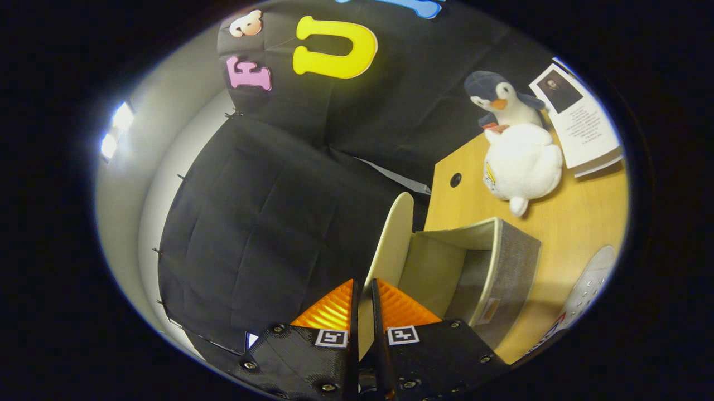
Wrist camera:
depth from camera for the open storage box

~0.14 m.

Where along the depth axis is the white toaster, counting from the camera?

Can't see any white toaster.

